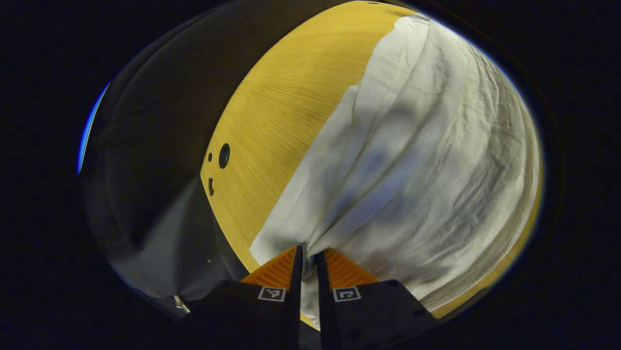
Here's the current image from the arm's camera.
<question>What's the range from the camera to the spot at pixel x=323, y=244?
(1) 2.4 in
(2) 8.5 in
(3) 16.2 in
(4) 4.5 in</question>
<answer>4</answer>
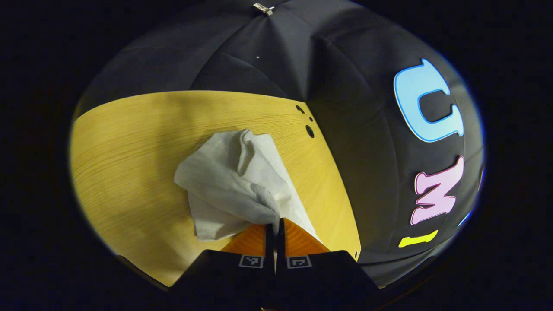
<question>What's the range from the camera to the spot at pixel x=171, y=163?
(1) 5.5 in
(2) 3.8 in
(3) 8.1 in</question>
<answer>1</answer>
